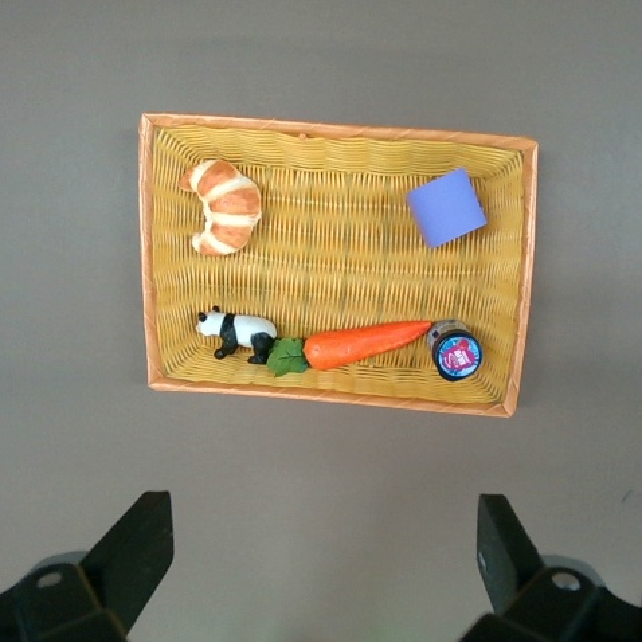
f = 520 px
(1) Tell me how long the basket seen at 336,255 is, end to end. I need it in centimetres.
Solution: I'd put the basket seen at 336,255 at 40.2 centimetres.
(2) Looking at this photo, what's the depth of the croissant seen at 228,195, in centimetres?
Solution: Maybe 53.4 centimetres.
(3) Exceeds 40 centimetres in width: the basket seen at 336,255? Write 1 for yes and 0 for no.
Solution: 0
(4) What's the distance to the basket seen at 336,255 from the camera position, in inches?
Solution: It's 23.2 inches away.
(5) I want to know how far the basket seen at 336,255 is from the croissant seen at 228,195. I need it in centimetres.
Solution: Roughly 13.3 centimetres.
